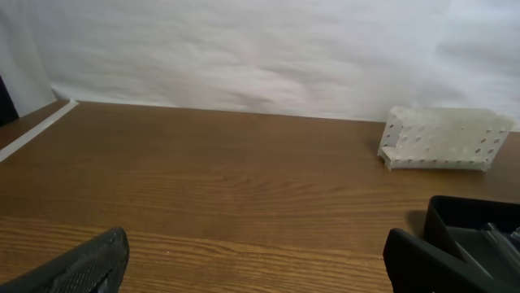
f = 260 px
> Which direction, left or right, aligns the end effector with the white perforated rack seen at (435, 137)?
right
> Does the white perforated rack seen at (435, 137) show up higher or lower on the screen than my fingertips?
higher
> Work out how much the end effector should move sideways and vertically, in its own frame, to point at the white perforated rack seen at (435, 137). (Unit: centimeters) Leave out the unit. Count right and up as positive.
[27.2, -10.1]
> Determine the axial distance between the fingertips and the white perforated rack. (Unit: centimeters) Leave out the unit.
33.2
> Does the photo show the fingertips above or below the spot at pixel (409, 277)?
above
